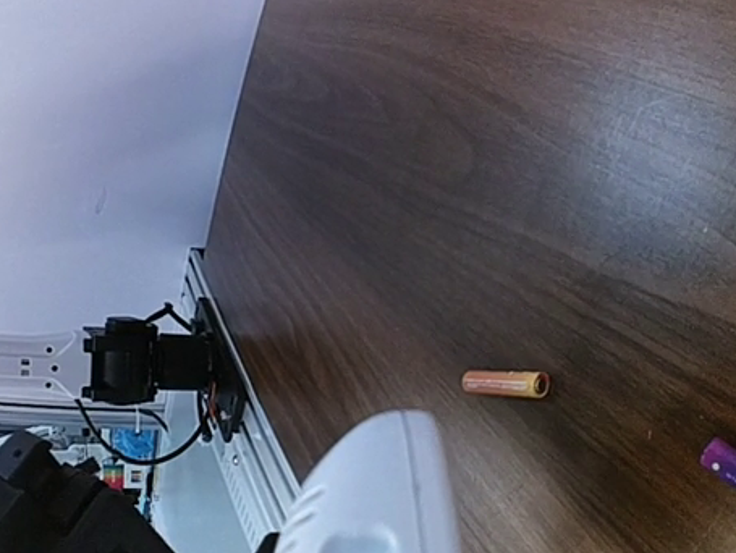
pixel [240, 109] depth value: 0.606 meters
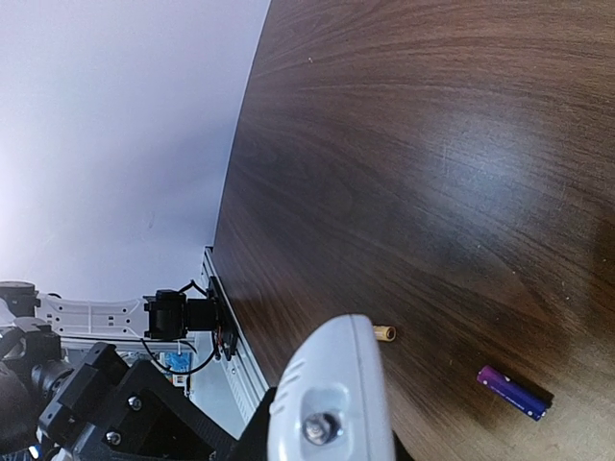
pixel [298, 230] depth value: 0.354 meters
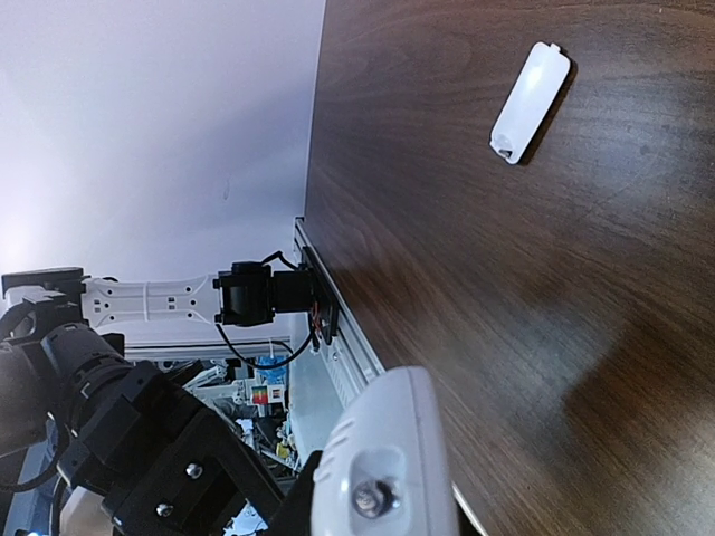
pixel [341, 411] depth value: 0.473 meters
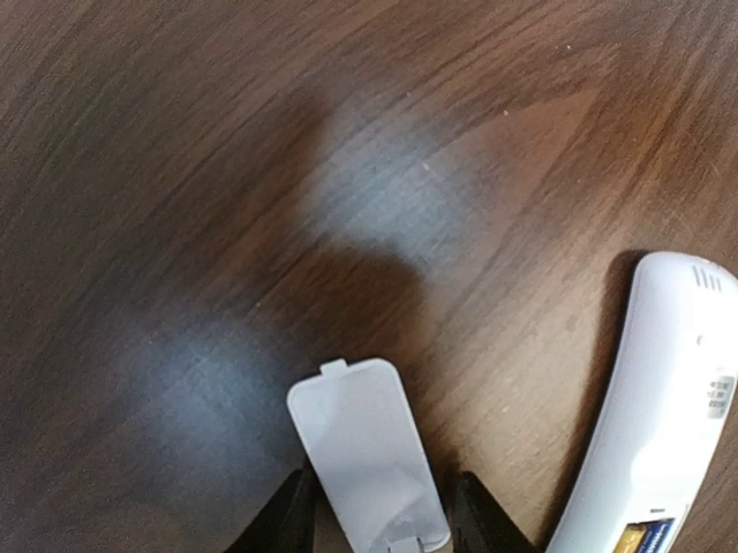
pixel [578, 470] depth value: 0.097 meters
